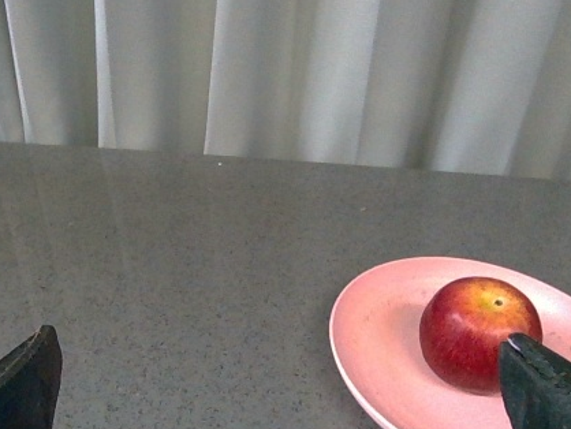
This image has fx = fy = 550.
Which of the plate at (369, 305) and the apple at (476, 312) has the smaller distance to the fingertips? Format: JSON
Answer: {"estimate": "apple"}
